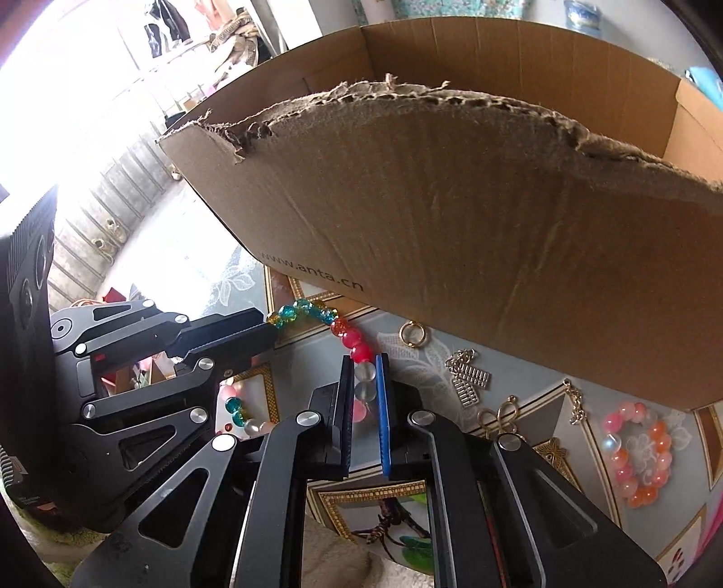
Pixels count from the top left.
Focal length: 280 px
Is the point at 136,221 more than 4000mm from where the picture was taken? No
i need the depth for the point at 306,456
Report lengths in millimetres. 66mm
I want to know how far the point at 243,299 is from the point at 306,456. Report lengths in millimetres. 162mm
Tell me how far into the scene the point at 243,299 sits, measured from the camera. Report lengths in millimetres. 201mm
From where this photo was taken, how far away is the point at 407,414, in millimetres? 86mm
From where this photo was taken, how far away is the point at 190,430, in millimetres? 72mm
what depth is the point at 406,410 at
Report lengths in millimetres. 88mm
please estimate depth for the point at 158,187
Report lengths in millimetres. 1737mm
